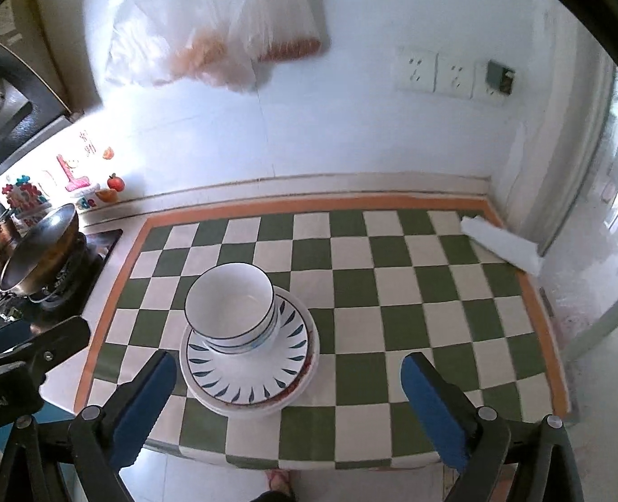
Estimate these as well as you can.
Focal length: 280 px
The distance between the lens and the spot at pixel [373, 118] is 50.6 centimetres.
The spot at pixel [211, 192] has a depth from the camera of 64.2 centimetres.
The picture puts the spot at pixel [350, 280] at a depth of 45.5 centimetres.
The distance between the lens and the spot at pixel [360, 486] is 74.0 centimetres.
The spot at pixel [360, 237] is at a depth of 51.8 centimetres.
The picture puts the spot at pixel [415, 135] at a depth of 52.4 centimetres.
